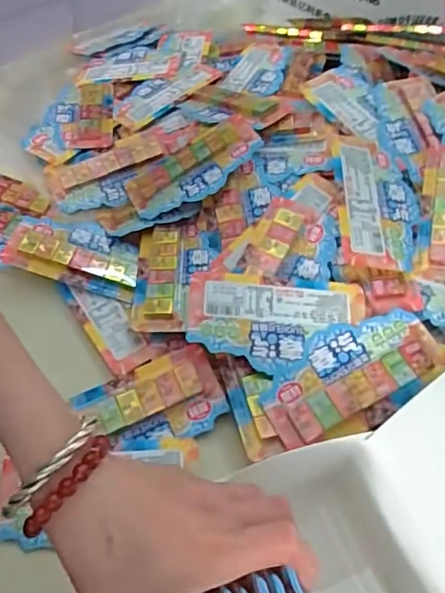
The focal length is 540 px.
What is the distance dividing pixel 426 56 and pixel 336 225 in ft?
0.843

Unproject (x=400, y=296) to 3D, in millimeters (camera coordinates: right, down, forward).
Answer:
(151, -2, 480)

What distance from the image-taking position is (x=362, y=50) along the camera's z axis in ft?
2.087

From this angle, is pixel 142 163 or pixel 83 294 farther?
pixel 142 163

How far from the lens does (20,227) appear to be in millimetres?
523

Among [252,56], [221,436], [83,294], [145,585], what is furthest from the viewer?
[252,56]

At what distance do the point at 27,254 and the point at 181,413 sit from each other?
0.205 meters

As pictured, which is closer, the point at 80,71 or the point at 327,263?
the point at 327,263

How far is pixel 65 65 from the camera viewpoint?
0.711 metres

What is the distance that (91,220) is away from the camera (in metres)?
0.553

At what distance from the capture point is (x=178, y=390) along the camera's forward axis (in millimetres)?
449

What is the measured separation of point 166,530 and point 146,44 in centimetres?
66.6

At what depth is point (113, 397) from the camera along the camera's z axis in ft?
1.451

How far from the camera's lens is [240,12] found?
2.794 ft

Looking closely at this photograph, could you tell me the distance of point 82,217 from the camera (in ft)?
1.826

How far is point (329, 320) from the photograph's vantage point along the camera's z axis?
46.1 centimetres

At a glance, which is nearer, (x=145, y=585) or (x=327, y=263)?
(x=145, y=585)

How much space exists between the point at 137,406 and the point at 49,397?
166 mm

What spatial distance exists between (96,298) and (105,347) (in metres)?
0.051

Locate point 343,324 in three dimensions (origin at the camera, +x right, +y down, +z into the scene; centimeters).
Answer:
(9.8, 2.1, 45.9)

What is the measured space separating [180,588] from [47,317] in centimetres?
28.2

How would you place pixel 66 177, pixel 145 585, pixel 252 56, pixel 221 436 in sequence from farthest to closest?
1. pixel 252 56
2. pixel 66 177
3. pixel 221 436
4. pixel 145 585

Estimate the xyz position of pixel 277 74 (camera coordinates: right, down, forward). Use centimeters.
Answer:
(6.9, -27.6, 65.0)
